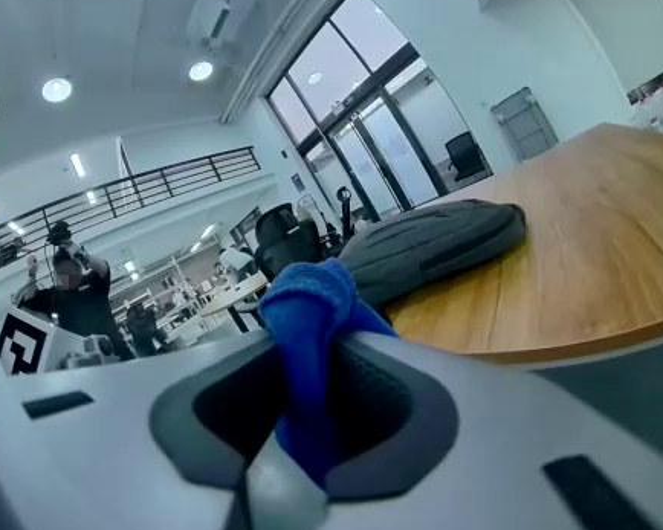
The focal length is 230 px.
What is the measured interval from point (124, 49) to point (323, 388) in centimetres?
598.9

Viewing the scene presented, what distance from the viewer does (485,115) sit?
2.650 meters

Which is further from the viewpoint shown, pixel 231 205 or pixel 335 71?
pixel 231 205

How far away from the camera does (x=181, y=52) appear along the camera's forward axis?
306.7 cm

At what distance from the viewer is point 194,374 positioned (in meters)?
0.067

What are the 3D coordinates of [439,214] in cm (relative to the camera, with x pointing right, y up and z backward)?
(23.3, 10.1, -47.3)

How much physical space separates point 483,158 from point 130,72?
280.58 inches

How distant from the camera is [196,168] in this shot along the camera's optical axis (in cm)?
469.0

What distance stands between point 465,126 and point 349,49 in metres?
2.669

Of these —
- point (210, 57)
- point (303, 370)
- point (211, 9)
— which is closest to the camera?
point (303, 370)

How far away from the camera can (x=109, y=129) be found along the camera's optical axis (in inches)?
123.24

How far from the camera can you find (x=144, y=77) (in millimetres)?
3060

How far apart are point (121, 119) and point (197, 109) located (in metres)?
2.061

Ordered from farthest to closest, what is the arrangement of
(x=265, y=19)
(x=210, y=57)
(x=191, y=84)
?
(x=191, y=84) → (x=210, y=57) → (x=265, y=19)

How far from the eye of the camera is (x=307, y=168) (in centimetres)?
545.6

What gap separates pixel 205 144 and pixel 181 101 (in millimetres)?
1393

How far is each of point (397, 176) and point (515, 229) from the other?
14.319 feet

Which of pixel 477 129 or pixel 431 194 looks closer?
pixel 477 129

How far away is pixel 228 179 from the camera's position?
16.316 ft

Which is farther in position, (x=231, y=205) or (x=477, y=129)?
(x=231, y=205)

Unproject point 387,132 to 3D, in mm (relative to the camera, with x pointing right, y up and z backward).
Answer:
(1141, 2497, -3937)

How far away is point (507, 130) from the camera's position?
100.40 inches

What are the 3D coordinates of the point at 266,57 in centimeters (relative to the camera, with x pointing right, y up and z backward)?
(-136.9, 460.4, -371.2)
